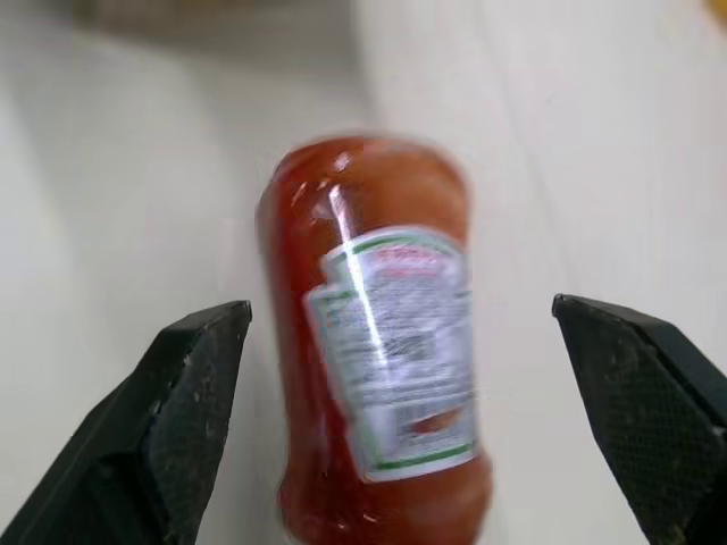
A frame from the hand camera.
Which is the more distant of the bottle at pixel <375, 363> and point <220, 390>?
The bottle at pixel <375, 363>.
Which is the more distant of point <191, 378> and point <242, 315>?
Point <242, 315>.
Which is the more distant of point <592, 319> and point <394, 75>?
Point <394, 75>.
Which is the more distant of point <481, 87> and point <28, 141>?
Point <481, 87>.
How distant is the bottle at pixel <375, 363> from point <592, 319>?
Approximately 50 millimetres.
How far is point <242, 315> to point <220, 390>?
Approximately 19 millimetres.
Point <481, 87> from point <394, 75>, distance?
Approximately 55 millimetres.
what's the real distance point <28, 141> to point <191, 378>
Approximately 103 millimetres.
